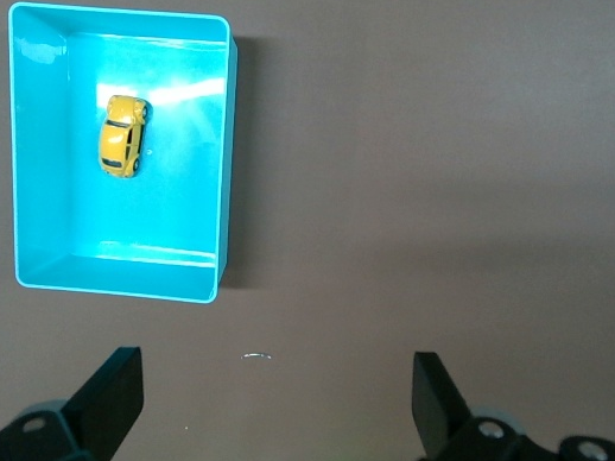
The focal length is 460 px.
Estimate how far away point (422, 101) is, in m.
0.593
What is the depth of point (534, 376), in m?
0.651
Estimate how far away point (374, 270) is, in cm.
63.1
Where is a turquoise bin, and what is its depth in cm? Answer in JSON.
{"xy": [144, 234], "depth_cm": 63.3}
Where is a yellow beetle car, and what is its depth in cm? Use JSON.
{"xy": [122, 127], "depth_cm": 57.6}
